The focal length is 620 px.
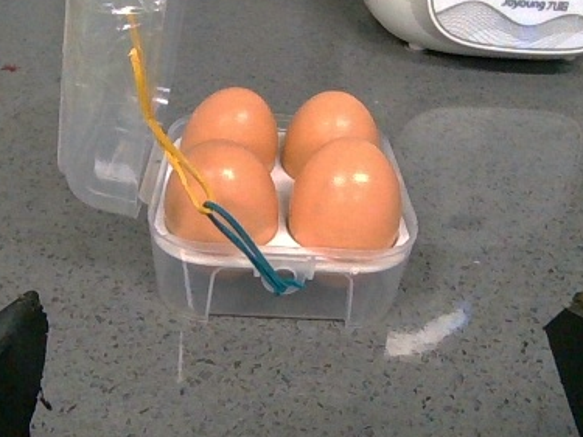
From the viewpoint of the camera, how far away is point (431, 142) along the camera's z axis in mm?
374

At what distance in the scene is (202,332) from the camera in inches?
9.20

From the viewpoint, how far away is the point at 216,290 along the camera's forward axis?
230 millimetres

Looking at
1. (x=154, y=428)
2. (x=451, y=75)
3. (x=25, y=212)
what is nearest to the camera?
(x=154, y=428)

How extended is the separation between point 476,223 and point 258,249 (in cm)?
14.4

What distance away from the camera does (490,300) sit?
264 mm

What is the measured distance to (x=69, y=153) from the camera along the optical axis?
19.8 centimetres

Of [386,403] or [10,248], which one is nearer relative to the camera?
[386,403]

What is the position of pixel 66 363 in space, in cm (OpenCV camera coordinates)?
(-7.9, 5.1, 21.4)

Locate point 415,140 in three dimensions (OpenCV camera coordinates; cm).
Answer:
(7.3, -4.7, 37.4)

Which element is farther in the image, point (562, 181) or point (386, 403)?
point (562, 181)

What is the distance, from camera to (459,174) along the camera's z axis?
346 millimetres

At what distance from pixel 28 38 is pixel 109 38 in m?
0.339

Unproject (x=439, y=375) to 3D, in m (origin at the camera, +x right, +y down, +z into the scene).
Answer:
(0.052, 0.056, 0.229)

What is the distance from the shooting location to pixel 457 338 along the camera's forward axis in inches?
9.64

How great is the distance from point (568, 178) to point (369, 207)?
18.2cm

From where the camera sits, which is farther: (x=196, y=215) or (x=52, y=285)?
(x=52, y=285)

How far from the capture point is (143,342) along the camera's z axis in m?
0.226

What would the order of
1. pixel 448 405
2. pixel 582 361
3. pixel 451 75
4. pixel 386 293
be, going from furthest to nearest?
pixel 451 75 → pixel 386 293 → pixel 448 405 → pixel 582 361

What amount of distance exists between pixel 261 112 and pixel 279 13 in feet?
1.060

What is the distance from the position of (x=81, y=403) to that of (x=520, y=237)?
210 mm

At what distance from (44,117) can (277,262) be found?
0.213 meters

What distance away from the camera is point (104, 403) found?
0.203 meters
